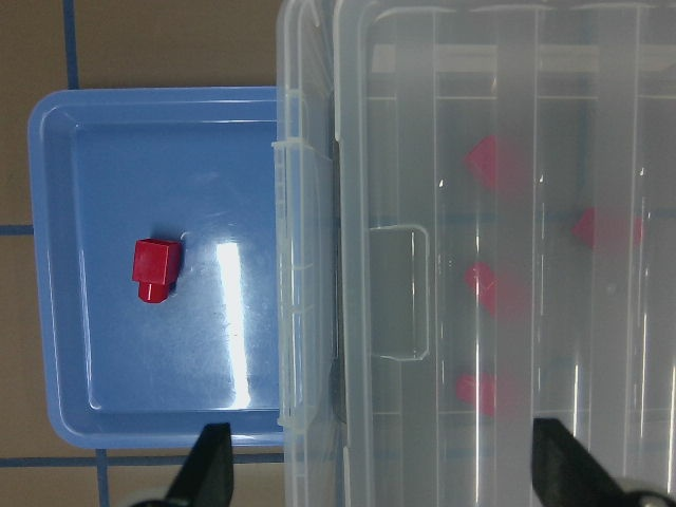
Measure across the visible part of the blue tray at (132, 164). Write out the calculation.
Real size ≈ 33.8 cm
Opposite edges: (151, 89), (158, 446)
Size in pixels = √((158 − 151)² + (446 − 89)²) = 357 px
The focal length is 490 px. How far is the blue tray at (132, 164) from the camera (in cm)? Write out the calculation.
Distance = focal length × real size ÷ size in pixels = 490 × 33.8 ÷ 357 = 46.4 cm
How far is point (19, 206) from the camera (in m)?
0.470
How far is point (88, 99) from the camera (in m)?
0.438
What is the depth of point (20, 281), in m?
0.477
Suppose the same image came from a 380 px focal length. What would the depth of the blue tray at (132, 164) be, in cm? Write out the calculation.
Distance = focal length × real size ÷ size in pixels = 380 × 33.8 ÷ 357 = 36.0 cm
